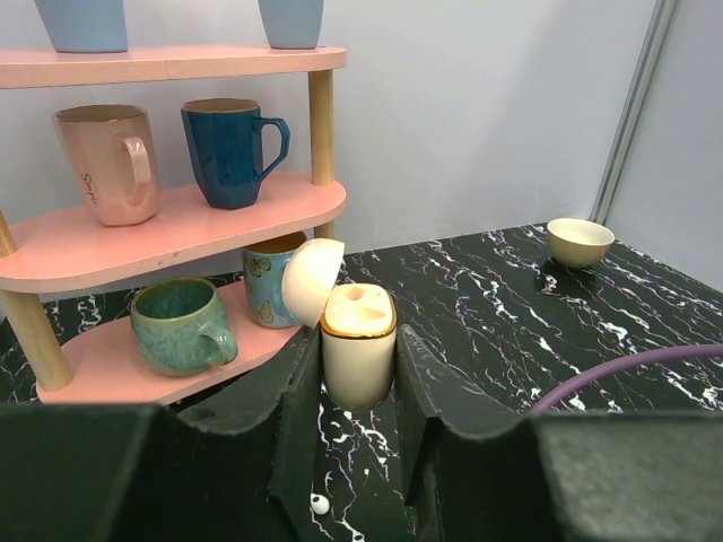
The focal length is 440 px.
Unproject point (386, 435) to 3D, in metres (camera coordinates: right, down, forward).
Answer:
(0.026, 0.174, 0.479)

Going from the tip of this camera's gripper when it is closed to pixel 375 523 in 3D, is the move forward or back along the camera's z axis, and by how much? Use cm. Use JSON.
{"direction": "forward", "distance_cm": 24.6}

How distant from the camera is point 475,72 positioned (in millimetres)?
752

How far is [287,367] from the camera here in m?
0.10

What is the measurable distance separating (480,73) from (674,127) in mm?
409

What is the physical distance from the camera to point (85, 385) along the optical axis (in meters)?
0.49

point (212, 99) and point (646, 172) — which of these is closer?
point (212, 99)

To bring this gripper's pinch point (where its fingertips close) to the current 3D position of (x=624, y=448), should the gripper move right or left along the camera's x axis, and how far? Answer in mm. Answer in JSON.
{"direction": "right", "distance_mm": 21}

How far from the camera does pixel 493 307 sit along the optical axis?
69.4 centimetres

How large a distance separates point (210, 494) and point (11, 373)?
26.16 inches

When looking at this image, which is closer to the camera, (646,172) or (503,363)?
(503,363)

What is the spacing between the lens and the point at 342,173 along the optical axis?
2.483ft

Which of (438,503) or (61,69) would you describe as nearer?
(438,503)

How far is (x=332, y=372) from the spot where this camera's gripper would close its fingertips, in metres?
0.03

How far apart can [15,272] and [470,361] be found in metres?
0.50

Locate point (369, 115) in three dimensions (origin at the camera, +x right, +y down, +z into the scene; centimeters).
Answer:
(1.1, -26.2, 72.2)

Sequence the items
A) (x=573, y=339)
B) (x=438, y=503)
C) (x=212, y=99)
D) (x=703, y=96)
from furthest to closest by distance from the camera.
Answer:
(x=703, y=96) > (x=573, y=339) > (x=212, y=99) > (x=438, y=503)

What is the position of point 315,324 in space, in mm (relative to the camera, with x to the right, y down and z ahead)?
(-14, 14, 126)

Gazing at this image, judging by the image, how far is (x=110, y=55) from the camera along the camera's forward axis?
37.0cm

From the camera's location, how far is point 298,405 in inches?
3.33

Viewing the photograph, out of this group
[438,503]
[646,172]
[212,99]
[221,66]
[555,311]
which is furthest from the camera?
[646,172]

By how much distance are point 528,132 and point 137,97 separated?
682 millimetres

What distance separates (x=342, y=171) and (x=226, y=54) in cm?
36.7

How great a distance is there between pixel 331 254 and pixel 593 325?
0.65m

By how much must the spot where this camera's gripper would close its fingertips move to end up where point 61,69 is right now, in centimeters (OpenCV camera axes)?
(-21.6, -16.8, 16.5)

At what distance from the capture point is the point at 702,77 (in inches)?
30.68

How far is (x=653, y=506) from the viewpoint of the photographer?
0.03 meters
